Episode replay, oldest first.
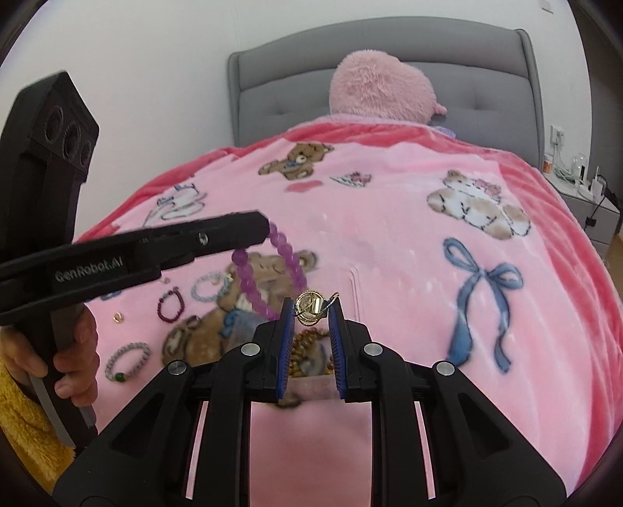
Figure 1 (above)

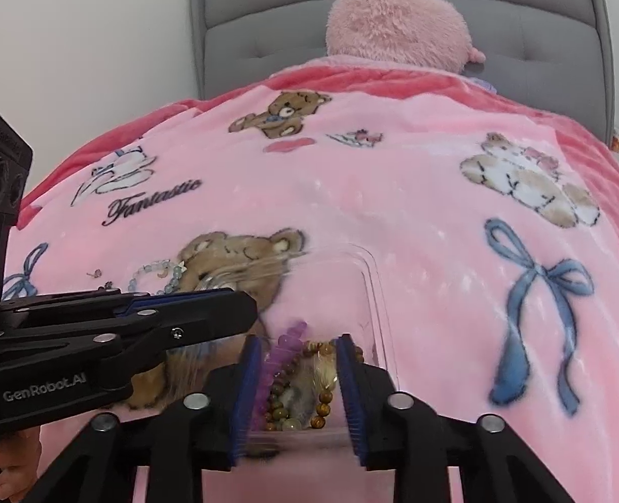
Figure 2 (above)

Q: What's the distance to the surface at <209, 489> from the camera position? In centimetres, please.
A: About 13.3 cm.
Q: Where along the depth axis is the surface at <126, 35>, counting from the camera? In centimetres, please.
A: About 79.5 cm.
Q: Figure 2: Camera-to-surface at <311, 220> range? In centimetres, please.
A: About 32.7 cm.
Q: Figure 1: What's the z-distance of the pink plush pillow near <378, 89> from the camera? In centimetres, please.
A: About 69.1 cm.
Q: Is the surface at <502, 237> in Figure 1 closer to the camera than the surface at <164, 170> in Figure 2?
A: Yep.
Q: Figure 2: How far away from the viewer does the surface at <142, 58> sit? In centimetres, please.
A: About 89.3 cm.
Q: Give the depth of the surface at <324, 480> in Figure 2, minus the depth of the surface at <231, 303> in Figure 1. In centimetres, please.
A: -15.1 cm.
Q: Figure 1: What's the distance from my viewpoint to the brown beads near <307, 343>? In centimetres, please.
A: About 21.7 cm.
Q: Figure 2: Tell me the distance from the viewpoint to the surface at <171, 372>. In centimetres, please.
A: About 19.7 cm.
